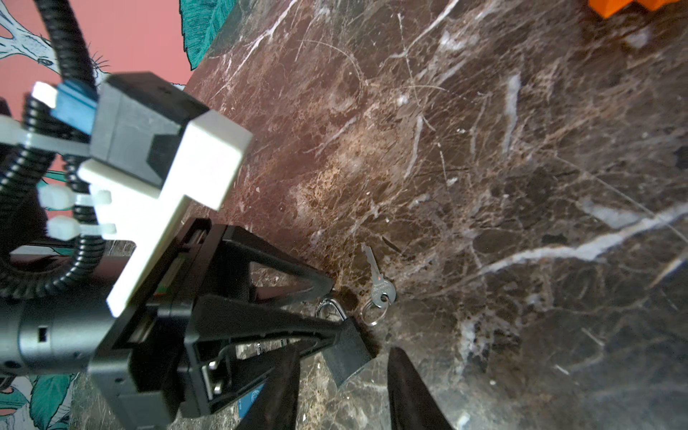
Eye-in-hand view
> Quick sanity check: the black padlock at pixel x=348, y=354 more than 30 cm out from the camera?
No
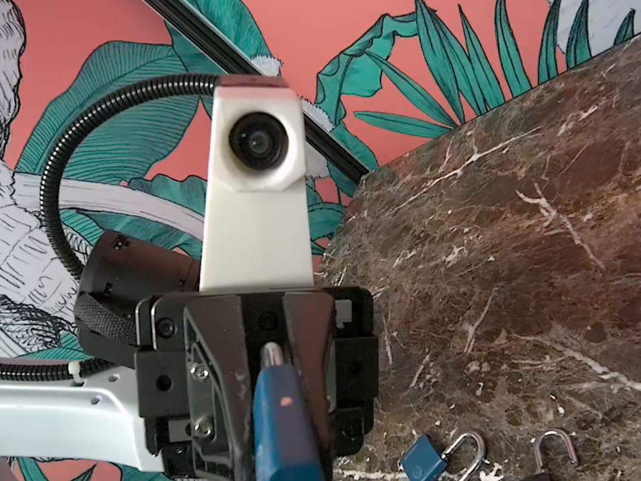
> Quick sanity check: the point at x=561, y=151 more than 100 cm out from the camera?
No
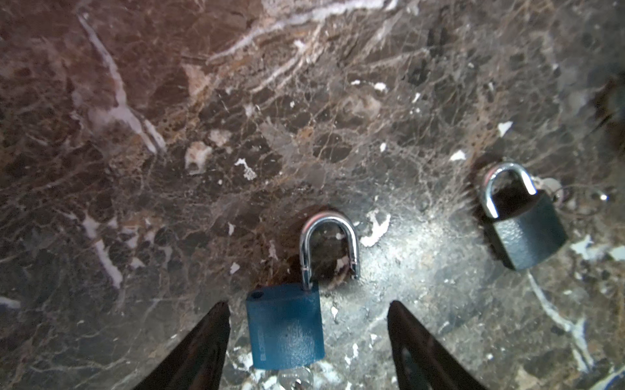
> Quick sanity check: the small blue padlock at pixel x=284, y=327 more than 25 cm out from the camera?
No
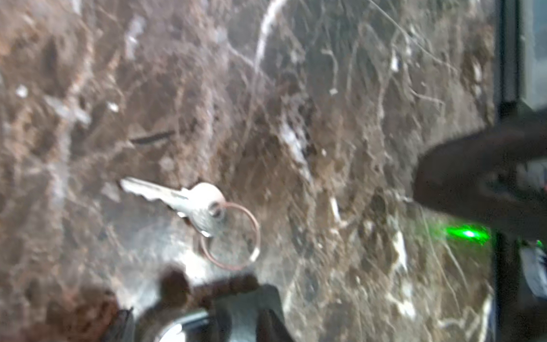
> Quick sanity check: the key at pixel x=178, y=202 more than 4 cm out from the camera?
Yes
